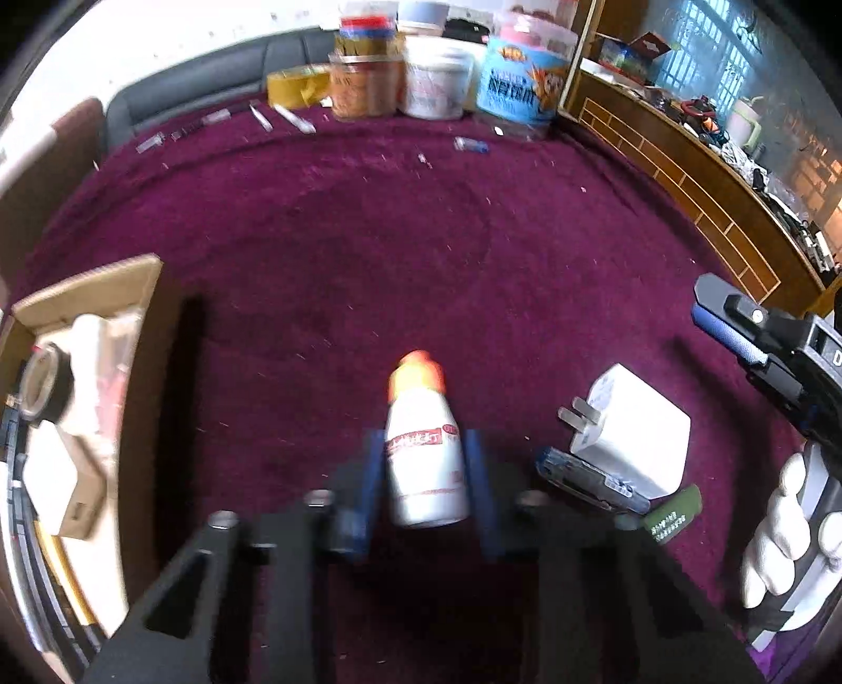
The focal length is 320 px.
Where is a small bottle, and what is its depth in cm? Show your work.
Position in the image: (425, 453)
Edge pixels: (385, 443), (460, 434)
Size in pixels = √((460 - 385)² + (443 - 434)²) = 76 px
Real size ≈ 2.7 cm
Depth = focal length · real size / size in pixels = 320 · 2.7 / 76 = 11.4 cm
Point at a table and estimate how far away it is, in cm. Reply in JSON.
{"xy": [421, 253], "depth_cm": 18.7}
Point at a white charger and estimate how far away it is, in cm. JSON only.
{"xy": [637, 437], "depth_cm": 11.6}
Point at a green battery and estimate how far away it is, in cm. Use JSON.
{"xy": [674, 516], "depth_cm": 11.3}
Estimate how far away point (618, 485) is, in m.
0.113
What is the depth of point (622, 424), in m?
0.118
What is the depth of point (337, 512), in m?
0.075
